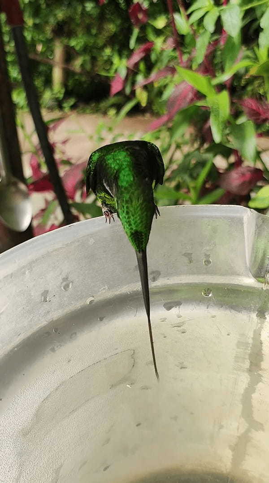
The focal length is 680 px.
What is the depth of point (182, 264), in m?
0.59
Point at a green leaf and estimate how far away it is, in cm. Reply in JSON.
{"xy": [218, 113], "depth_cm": 70.5}
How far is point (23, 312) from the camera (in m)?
0.55
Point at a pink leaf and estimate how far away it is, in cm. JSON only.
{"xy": [175, 103], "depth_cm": 81.7}
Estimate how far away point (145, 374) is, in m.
0.59
